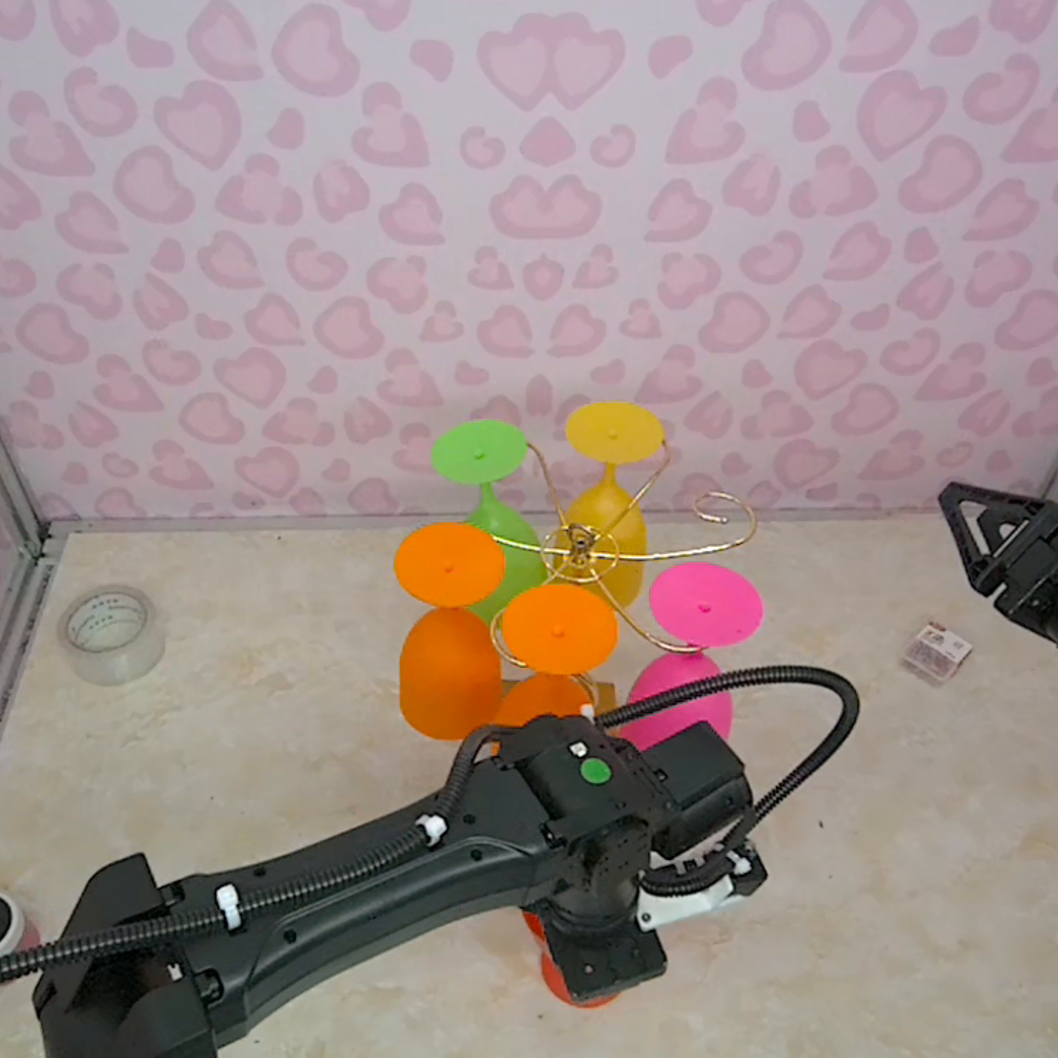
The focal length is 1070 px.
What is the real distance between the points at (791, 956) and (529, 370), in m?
0.62
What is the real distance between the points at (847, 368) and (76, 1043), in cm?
96.4
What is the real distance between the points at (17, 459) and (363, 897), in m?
0.91
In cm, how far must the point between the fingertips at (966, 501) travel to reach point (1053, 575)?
11.0
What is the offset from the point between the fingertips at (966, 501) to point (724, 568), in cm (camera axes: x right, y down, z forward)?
-15.1, 4.2, 3.3
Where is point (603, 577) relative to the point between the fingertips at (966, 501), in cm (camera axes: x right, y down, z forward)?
-23.1, 4.7, 6.2
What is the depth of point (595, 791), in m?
0.53
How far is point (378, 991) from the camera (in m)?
0.89
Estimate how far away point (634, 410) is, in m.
1.15
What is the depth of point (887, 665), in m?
1.10
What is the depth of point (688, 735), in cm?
61.4
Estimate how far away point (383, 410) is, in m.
1.15
